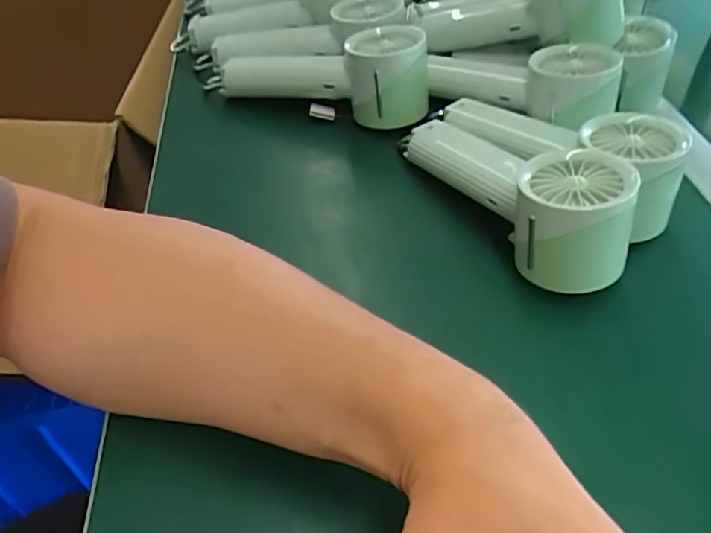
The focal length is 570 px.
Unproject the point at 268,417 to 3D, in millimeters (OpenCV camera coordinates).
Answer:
(-36, 62, 236)

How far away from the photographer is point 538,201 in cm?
30.7

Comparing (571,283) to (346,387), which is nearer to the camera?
(346,387)

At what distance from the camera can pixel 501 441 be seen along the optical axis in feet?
0.622

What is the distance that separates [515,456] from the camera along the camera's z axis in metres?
0.186

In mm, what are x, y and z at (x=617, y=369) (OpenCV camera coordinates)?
(167, 66, 366)

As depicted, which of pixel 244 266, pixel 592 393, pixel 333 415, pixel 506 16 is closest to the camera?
pixel 333 415

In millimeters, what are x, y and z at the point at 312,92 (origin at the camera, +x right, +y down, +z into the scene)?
(-34, -140, 460)

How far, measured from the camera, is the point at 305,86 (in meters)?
0.460

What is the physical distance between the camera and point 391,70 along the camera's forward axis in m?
0.430

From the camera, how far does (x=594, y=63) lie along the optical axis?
0.392 meters

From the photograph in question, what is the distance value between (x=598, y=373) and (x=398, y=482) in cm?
21.4

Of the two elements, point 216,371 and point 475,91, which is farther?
point 475,91

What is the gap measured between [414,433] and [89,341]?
5.93 inches

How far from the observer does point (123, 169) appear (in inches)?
20.94

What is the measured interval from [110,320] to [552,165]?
25.0 centimetres

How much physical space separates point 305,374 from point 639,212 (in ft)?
0.784

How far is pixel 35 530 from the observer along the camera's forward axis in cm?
40.8

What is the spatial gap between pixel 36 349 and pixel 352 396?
0.159 meters

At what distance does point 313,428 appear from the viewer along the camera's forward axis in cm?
22.5

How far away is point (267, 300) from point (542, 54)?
0.301 metres

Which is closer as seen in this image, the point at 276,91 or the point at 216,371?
the point at 216,371

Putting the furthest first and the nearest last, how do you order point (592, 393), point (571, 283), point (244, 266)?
point (592, 393), point (571, 283), point (244, 266)
